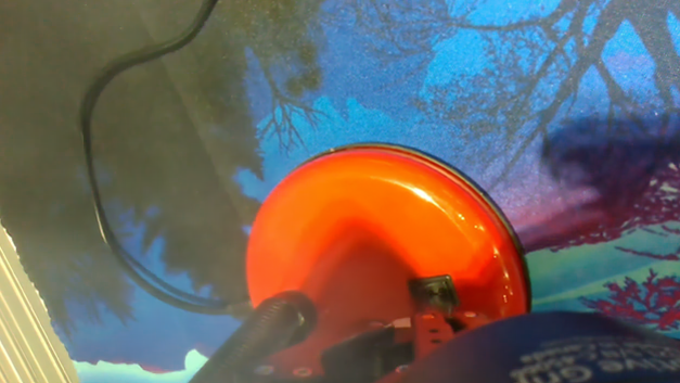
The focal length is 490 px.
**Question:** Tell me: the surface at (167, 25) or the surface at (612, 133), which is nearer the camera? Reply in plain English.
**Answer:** That's the surface at (612, 133).

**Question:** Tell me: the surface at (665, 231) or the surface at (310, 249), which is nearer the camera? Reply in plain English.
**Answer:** That's the surface at (665, 231).

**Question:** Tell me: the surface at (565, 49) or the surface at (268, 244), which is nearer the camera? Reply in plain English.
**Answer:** That's the surface at (565, 49).

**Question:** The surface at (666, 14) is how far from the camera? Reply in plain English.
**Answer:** It's about 17.1cm away.

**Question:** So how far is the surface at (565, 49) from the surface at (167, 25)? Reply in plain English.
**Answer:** About 19.4cm, straight-line.

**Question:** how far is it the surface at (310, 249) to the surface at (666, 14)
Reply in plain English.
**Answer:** Around 16.9cm.

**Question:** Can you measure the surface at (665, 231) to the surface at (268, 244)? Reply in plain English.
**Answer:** Around 17.1cm, point to point.

